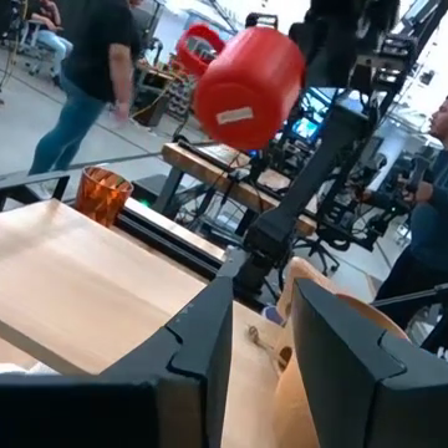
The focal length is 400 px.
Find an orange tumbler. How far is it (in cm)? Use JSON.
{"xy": [102, 192], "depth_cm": 69.5}
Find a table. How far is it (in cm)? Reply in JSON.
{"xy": [80, 280], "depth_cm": 33.6}
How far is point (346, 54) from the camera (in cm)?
44.7
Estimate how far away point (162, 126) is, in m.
5.844
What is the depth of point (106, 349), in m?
0.279
